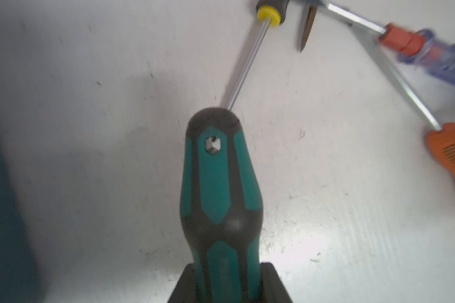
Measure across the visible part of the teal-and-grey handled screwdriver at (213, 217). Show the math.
True span ≈ 2.6 cm
Opposite edges: (180, 217), (262, 217)
Span in the image = 262 - 180 = 82 px
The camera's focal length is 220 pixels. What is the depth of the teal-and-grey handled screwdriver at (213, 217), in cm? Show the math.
Depth = focal length * true span / span in the image = 220 * 2.6 / 82 = 7.0 cm
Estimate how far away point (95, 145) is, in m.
0.122
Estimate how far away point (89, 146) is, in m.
0.122
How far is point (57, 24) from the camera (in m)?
0.122
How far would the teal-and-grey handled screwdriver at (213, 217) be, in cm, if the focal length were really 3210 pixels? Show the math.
Depth = focal length * true span / span in the image = 3210 * 2.6 / 82 = 101.8 cm
